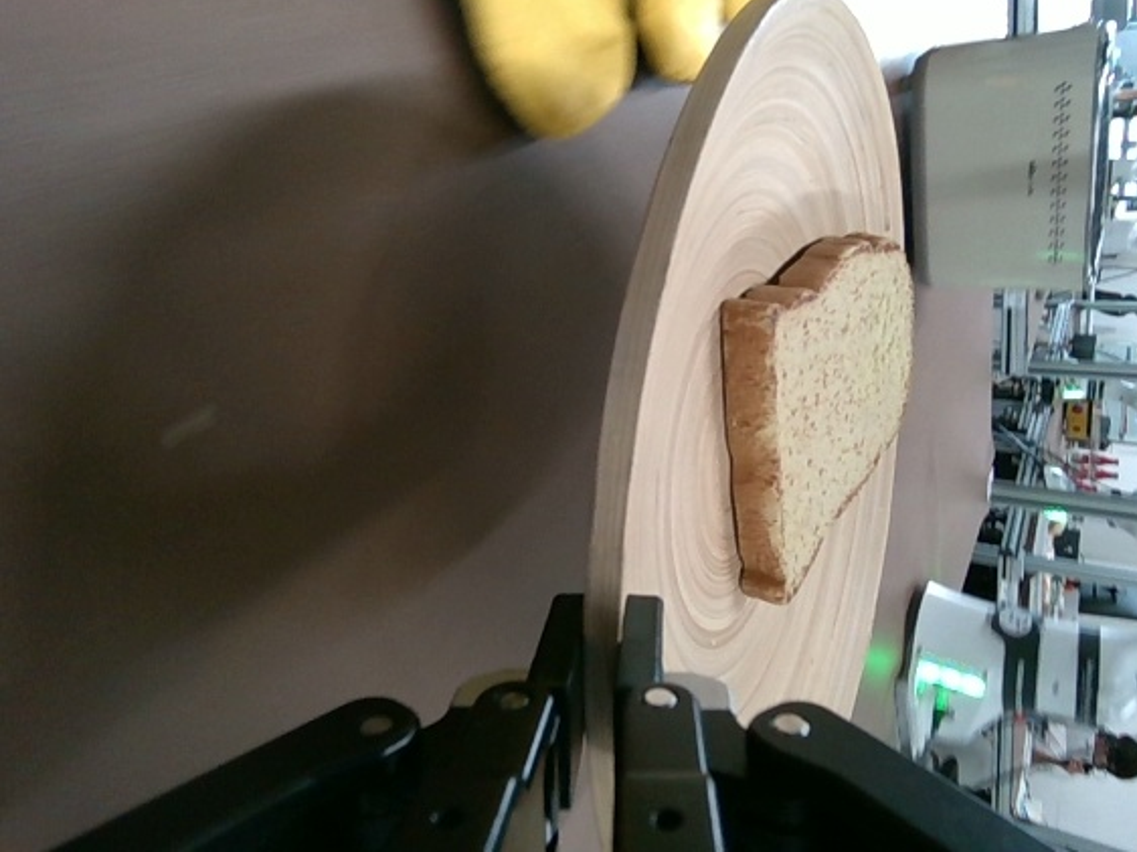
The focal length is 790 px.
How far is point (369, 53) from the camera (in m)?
0.23
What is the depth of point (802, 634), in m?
0.31
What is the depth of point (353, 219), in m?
0.23
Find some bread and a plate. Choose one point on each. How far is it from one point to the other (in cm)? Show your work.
Bread: pixel (828, 397), depth ≈ 27.6 cm
Plate: pixel (698, 328), depth ≈ 22.4 cm
Gap across the image ≈ 5.3 cm
Depth gap = 27.6 - 22.4 = 5.2 cm
Straight-line distance = √(gap across the image² + depth gap²) = √(5.3² + 5.2²) = 7.4 cm
